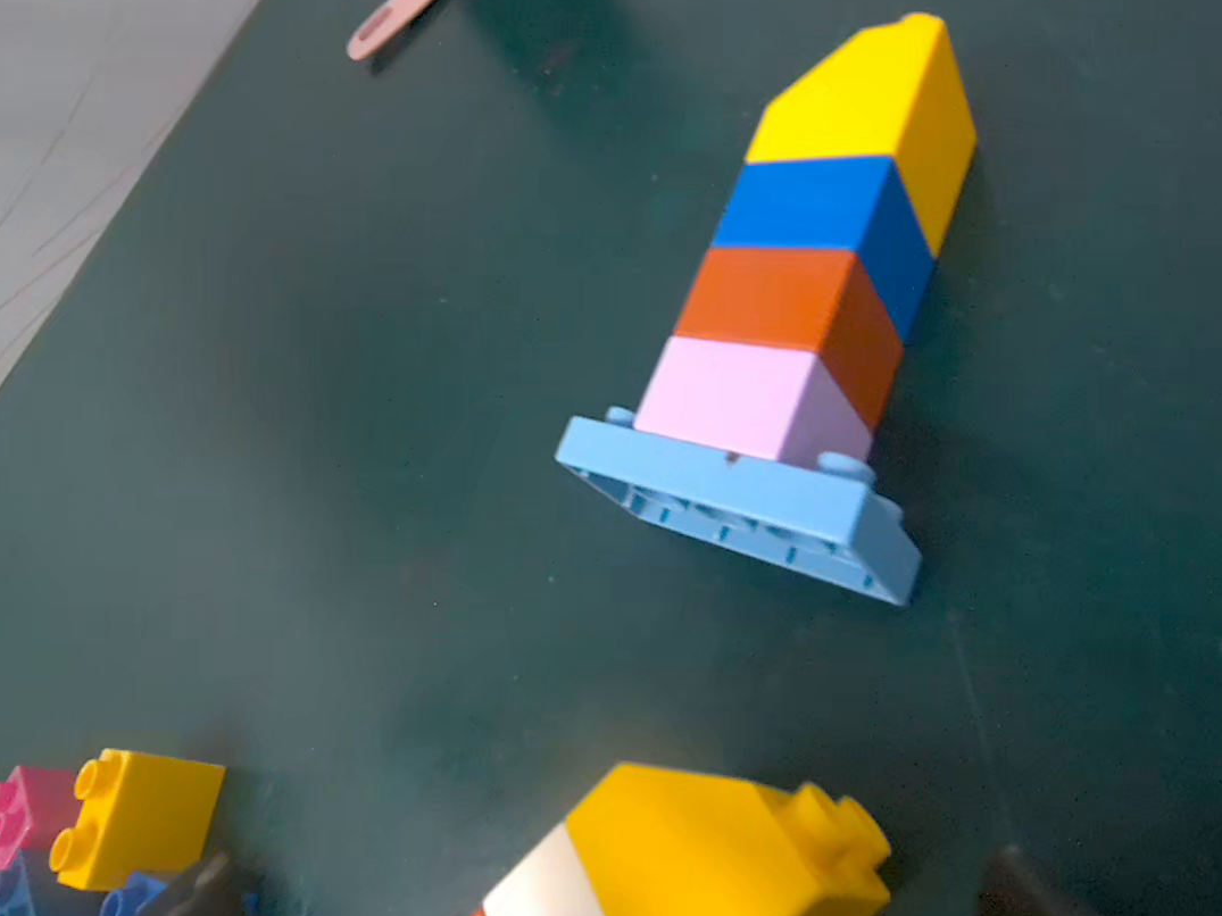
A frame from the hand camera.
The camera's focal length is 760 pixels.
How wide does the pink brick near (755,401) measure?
~1.9 centimeters
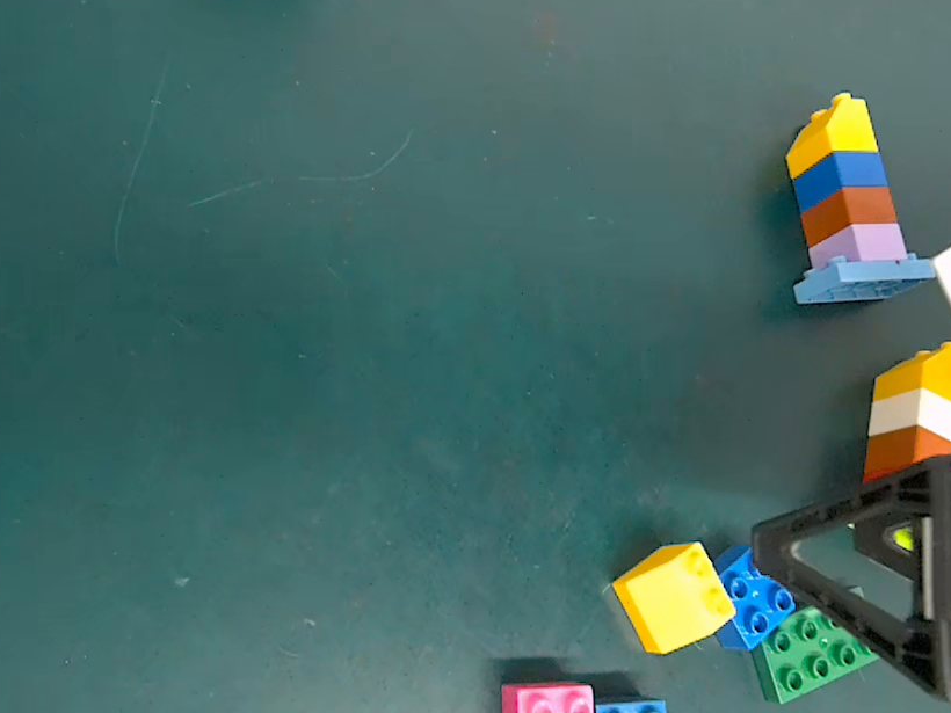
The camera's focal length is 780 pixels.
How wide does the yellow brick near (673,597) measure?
~3.9 centimeters
